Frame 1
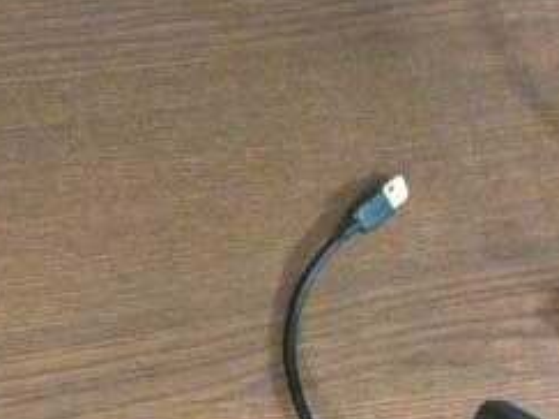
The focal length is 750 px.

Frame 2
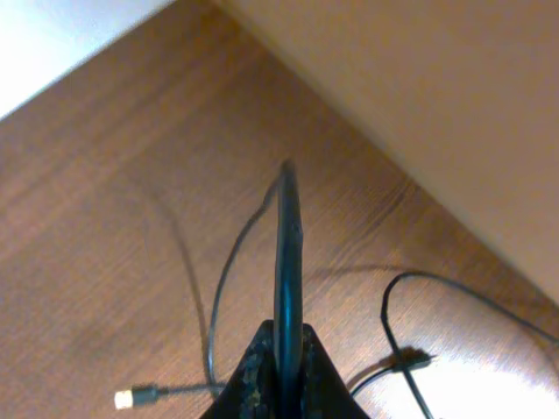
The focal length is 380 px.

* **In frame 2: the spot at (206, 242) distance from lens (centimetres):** 44
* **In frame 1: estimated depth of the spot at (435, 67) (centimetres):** 41
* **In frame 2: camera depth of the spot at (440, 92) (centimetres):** 36
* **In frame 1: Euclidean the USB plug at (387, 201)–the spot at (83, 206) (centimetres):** 15
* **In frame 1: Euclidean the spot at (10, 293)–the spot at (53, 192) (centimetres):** 5
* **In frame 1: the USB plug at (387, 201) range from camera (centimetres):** 38
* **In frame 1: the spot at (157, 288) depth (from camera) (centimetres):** 36
